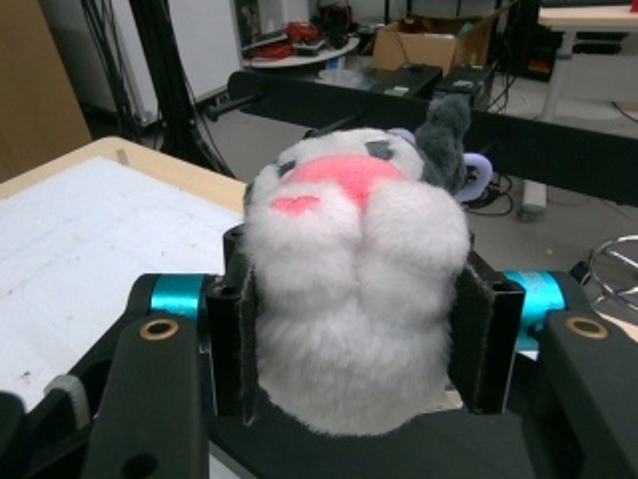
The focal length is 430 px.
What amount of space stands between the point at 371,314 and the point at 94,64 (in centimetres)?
240.2

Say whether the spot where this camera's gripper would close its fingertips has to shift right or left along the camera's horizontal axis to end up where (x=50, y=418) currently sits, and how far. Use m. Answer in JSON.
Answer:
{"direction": "left", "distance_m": 0.040}

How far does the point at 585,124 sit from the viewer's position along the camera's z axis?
6.763 ft

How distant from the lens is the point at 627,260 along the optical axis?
3.913ft

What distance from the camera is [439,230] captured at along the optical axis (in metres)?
0.086

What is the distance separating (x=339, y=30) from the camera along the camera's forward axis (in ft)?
9.861

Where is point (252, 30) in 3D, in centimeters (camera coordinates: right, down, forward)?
(-45.1, -140.5, 289.0)

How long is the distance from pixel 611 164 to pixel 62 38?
2.524 meters

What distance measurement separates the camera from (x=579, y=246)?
4.594ft

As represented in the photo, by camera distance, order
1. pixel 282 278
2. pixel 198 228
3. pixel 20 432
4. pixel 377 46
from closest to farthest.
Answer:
pixel 20 432, pixel 282 278, pixel 198 228, pixel 377 46

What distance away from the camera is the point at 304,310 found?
83 mm

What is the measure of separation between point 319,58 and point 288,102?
107.53 inches

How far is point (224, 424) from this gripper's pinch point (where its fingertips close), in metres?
0.218

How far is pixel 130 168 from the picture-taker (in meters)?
0.627

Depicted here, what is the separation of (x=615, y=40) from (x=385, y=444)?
6.449ft

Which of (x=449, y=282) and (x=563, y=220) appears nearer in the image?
(x=449, y=282)

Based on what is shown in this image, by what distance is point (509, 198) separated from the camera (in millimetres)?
1629

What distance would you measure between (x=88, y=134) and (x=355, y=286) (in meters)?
2.136

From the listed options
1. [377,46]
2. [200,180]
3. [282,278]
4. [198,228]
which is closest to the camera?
[282,278]

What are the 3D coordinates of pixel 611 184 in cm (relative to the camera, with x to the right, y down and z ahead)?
(10.9, -2.1, 16.6)

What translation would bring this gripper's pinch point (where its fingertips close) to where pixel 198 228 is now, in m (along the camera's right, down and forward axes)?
(-0.134, -0.018, 0.350)

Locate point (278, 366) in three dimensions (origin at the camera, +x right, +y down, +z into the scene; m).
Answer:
(-0.008, 0.025, 0.085)

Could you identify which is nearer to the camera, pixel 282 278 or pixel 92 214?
pixel 282 278

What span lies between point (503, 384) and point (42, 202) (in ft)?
1.935

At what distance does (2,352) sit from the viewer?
13.51 inches

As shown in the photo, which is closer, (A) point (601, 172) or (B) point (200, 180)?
(A) point (601, 172)

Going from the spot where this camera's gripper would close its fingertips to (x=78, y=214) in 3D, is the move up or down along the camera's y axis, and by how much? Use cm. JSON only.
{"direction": "up", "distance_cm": 3.6}
